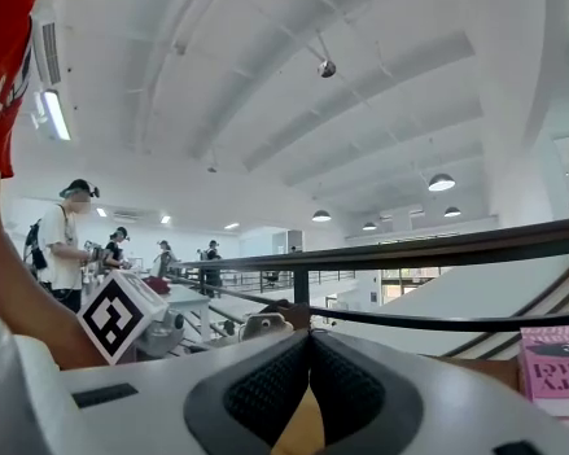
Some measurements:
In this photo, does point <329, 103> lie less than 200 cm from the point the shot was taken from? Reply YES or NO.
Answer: NO
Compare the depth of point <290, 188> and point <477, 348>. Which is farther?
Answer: point <290, 188>
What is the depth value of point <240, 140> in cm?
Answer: 413
